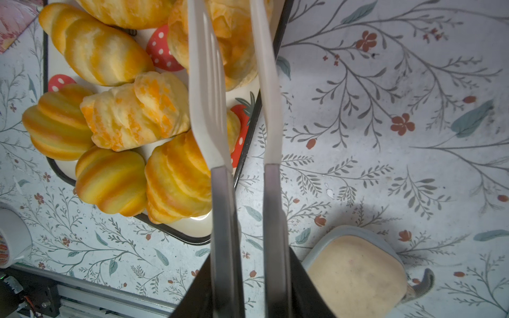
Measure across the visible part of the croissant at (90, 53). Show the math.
Actual span ≈ 5.6 cm
Edges: (79, 75), (105, 25)
Span in the image = √((105 − 79)² + (75 − 25)²) = 56 px
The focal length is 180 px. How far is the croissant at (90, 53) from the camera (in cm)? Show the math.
Depth = focal length × actual span ÷ span in the image = 180 × 5.6 ÷ 56 = 18.0 cm
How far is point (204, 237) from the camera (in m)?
0.21
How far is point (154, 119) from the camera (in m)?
0.17
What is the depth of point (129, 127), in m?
0.17
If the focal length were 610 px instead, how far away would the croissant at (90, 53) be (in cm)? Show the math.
Depth = focal length × actual span ÷ span in the image = 610 × 5.6 ÷ 56 = 61.0 cm
